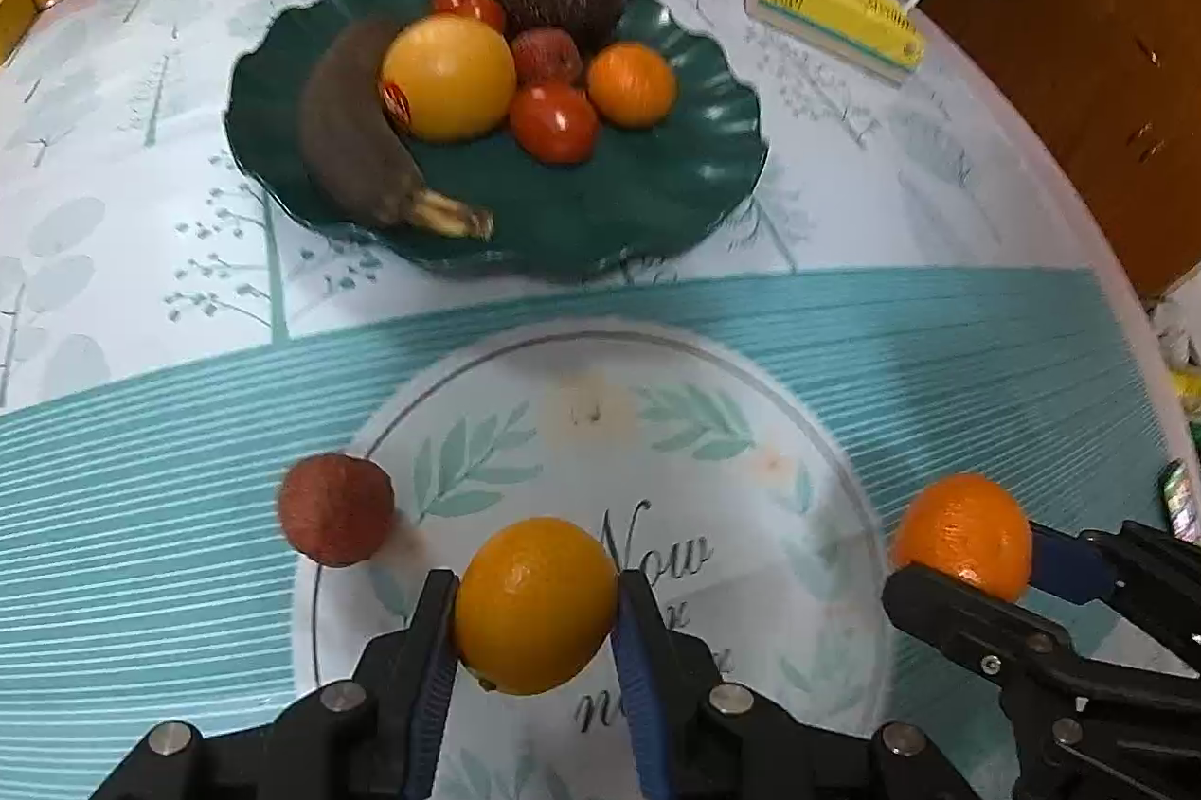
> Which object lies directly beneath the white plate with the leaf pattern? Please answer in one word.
Mat
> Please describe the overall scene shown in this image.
Two black grippers are each holding an orange-coloured fruit above a table with a patterned covering. A white plate decorated with leaves and lettering rests on a teal striped surface, with a reddish-brown round fruit at its edge. Behind it, a dark green wavy-edged dish holds a darkened banana and several other round fruits.
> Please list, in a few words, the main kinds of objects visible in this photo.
Fruits, plates, a striped mat, robotic grippers
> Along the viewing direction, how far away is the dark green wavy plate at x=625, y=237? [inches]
7.6 inches.
